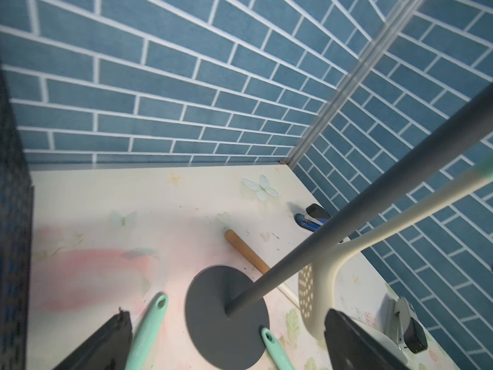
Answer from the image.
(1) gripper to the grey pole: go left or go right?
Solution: right
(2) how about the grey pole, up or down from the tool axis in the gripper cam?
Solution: up
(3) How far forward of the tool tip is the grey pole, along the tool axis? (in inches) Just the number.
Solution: 1.8
